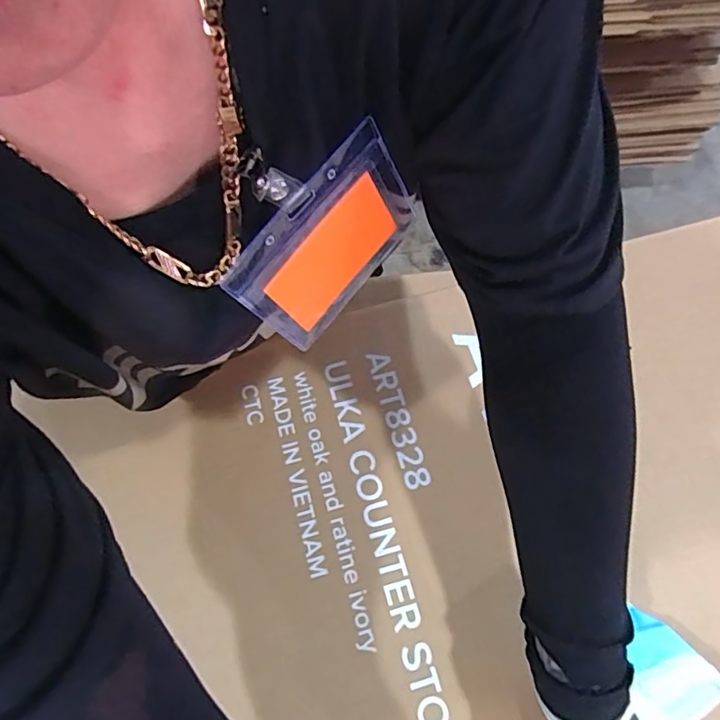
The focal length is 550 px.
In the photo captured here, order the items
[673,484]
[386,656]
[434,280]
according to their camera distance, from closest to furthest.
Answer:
[386,656] < [673,484] < [434,280]

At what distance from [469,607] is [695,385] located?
28.3 cm

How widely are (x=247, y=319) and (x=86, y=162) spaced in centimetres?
10.4

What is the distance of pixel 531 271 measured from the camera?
0.276 metres

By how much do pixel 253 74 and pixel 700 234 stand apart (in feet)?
1.689

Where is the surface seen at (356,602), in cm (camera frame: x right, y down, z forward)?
(-0.3, 18.7, 42.5)

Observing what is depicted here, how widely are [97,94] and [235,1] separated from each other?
57 mm

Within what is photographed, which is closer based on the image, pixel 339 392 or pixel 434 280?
pixel 339 392

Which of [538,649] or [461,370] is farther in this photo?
[461,370]

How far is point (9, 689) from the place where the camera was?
196 mm

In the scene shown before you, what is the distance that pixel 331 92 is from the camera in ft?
0.732

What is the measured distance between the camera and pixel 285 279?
271mm

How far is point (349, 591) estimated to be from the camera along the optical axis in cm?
42.8

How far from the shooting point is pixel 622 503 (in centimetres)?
31.3

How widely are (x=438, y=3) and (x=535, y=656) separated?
346 mm

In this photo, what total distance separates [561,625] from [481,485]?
15.0 cm

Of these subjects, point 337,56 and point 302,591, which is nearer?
point 337,56

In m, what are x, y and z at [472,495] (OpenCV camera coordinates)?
(0.093, 0.111, 0.454)

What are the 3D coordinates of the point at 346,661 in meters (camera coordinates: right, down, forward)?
(-0.010, 0.223, 0.407)

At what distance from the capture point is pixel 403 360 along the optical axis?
50.7cm

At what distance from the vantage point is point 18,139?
0.182 metres

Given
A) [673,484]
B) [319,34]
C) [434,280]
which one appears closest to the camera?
[319,34]

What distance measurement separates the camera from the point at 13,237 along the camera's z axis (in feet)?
0.638
